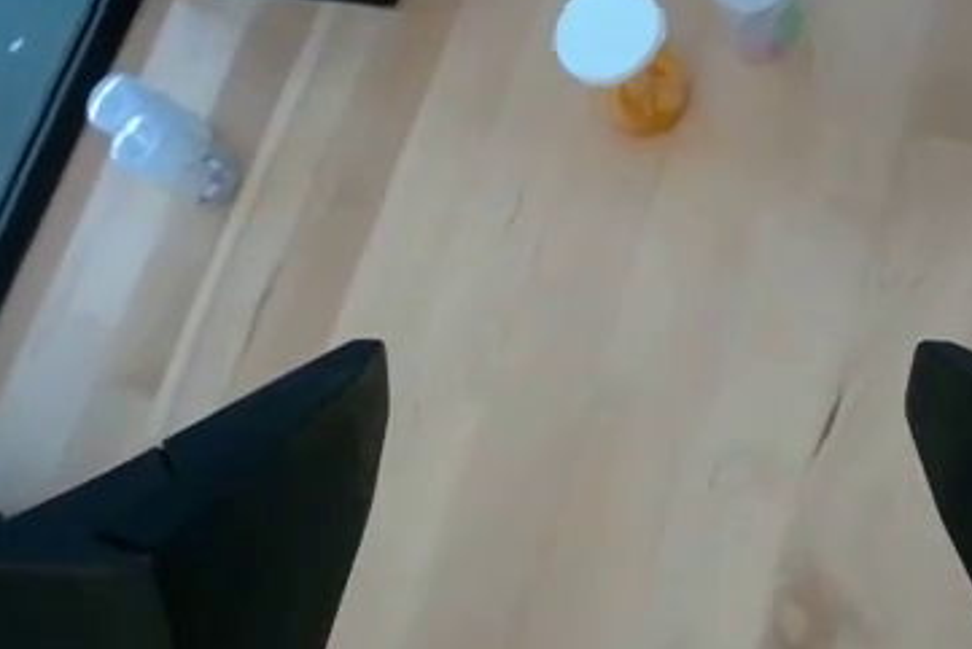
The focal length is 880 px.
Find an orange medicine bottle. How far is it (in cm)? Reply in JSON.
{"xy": [607, 41], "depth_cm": 35.3}
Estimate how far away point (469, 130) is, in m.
0.446
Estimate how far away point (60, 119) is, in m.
0.544
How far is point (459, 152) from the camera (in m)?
0.444
